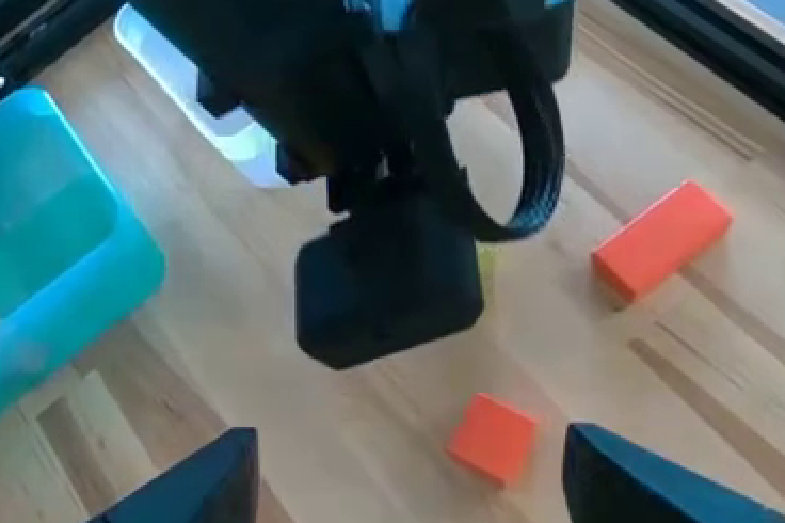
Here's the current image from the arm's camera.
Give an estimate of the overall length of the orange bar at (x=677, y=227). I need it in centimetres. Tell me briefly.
6.5 cm.
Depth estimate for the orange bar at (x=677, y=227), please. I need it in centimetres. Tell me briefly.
Around 33.2 cm.
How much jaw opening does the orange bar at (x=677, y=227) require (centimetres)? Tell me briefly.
3.3 cm or so.
